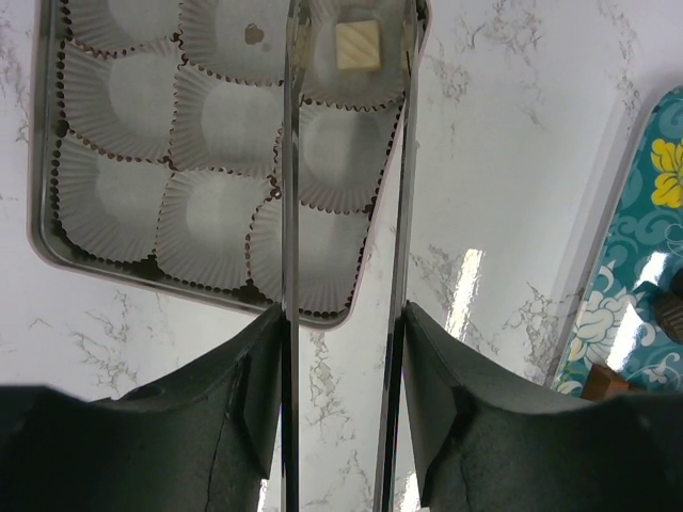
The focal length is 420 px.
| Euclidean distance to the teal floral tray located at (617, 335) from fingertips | 23.5 cm |
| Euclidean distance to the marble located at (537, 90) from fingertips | 19.4 cm |
